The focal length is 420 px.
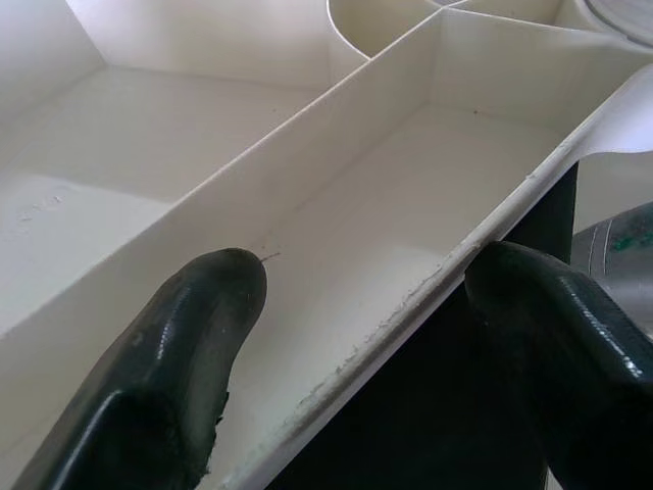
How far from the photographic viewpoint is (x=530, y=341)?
0.233 feet

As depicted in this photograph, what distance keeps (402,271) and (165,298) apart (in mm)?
76

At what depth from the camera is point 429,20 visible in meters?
0.164

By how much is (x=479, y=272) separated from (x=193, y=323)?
6.0 centimetres

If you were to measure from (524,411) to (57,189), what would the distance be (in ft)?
0.750

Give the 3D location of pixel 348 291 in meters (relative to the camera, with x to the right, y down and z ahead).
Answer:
(0.005, 0.014, 0.122)

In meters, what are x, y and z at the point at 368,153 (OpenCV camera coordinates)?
(0.014, -0.035, 0.162)

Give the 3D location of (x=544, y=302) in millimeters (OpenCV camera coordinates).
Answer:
(35, 10, 69)

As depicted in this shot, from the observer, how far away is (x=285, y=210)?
5.39 inches

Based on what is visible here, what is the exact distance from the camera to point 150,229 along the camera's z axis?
10.0 centimetres

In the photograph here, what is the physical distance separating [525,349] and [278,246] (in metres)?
0.081

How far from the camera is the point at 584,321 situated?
6.6 centimetres

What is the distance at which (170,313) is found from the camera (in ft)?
0.209

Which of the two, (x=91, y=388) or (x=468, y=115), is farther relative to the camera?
(x=468, y=115)

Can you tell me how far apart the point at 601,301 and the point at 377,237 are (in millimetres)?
76

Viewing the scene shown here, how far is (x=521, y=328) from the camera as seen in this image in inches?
2.89

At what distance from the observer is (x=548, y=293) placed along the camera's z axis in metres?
0.070

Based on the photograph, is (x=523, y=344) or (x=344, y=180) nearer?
(x=523, y=344)

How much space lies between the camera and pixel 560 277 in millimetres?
72

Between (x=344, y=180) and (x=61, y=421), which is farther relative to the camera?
(x=344, y=180)

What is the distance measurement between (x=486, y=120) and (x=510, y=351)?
0.398 feet
